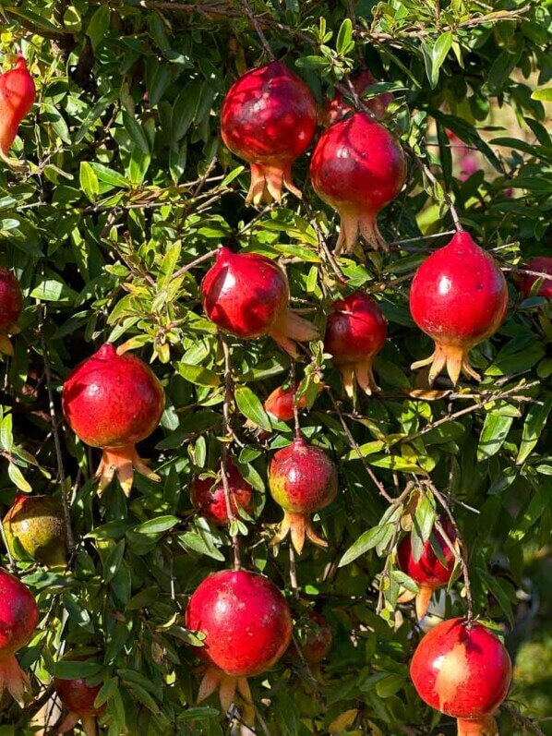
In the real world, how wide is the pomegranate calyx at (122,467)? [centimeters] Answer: approx. 3.5 centimeters
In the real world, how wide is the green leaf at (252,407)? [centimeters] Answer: approx. 1.5 centimeters
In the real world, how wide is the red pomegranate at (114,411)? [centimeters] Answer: approx. 6.6 centimeters
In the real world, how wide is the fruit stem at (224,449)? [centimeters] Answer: approx. 0.5 centimeters
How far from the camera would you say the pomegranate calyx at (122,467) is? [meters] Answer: approx. 1.157 meters
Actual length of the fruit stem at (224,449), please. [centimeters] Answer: approx. 16.2 centimeters
